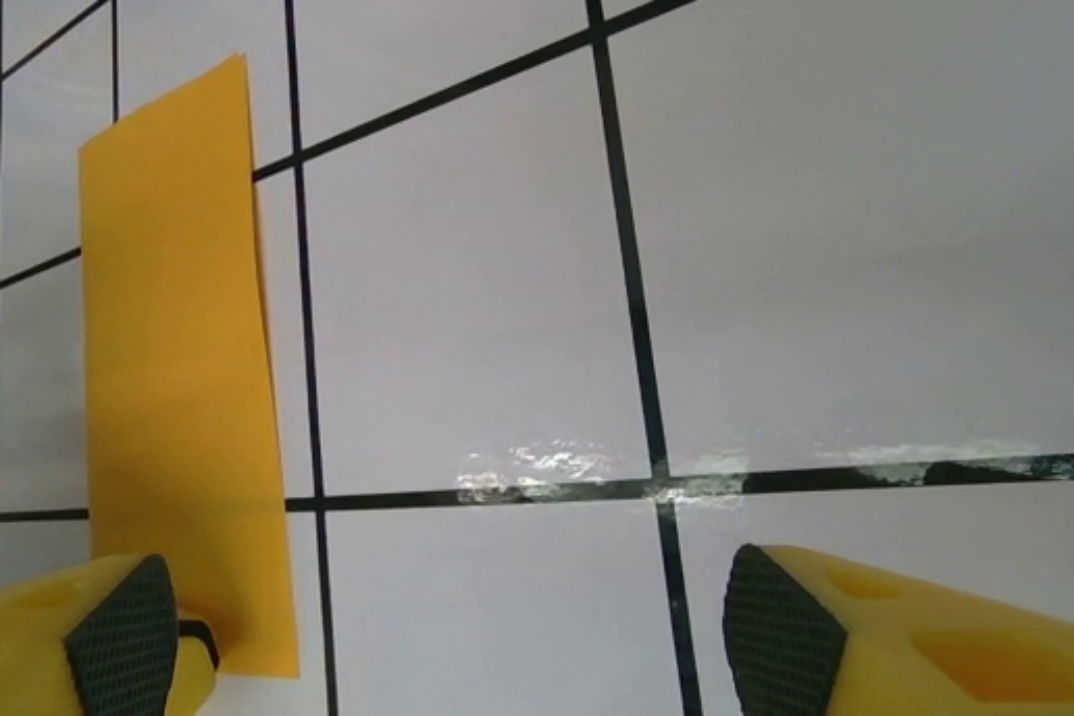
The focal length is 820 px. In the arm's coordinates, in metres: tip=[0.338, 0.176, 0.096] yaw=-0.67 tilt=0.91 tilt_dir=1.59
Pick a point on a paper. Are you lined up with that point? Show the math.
Paper: pixel (184, 406)
Where the gripper would land if it went straight down: (726, 528)
Error right in the picture ≈ -0.175 m
Error up in the picture ≈ 0.031 m
Picture right, in the arm's axes = (cos(yaw), sin(yaw)) = (cos(-0.67), sin(-0.67)) = (0.784, -0.621)
Picture up, in the arm's axes = (-sin(yaw), cos(yaw)) = (0.621, 0.784)
Move = error right × picture right + error up × picture up = -0.175 × (0.784, -0.621) + 0.031 × (0.621, 0.784) = (-0.118, 0.133) m
Target = tip + move = (0.338, 0.176) + (-0.118, 0.133) = (0.220, 0.309) m
Distance to move = √((-0.118)² + 0.133²) = 0.178 m
Lined up (within 0.02 m)? 0.178 ≥ 0.02, so no
